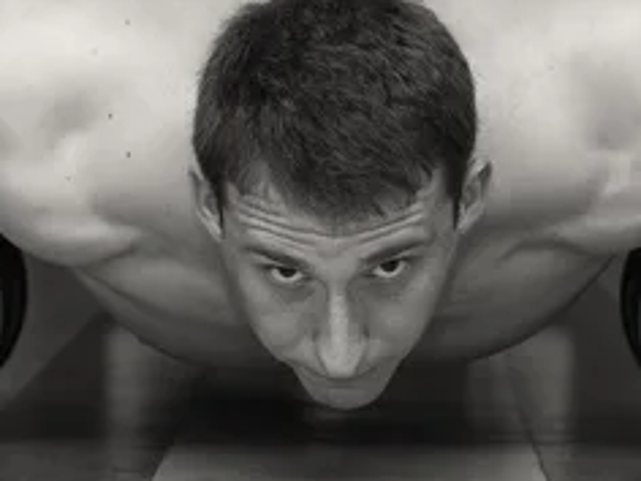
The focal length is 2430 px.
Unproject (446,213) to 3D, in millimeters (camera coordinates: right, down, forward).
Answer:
(122, -26, 2360)

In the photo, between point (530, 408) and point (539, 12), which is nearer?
point (539, 12)

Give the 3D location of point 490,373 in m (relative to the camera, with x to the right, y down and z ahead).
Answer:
(0.24, 0.19, 3.51)

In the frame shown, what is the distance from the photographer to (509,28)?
8.38ft

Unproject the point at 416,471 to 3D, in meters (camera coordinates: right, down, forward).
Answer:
(0.11, 0.25, 2.70)

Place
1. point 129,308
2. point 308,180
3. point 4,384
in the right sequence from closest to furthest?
1. point 308,180
2. point 129,308
3. point 4,384

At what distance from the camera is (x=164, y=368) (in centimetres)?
349

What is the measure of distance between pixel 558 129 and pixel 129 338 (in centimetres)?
149

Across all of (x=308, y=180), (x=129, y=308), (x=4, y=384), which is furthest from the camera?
(x=4, y=384)

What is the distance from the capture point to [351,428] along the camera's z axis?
2.99m

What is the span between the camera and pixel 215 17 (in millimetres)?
2567

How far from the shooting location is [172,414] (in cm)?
307

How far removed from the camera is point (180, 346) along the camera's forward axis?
278cm

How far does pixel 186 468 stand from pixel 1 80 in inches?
19.1

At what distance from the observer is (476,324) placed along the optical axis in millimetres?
2727

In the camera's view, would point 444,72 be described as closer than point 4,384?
Yes

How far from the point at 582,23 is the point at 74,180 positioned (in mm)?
557

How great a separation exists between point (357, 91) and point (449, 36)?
0.55ft

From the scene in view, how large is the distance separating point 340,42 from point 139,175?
11.8 inches

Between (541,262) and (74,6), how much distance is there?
1.90ft

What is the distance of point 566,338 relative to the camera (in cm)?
392

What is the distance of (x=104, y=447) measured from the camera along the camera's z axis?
2.83 m
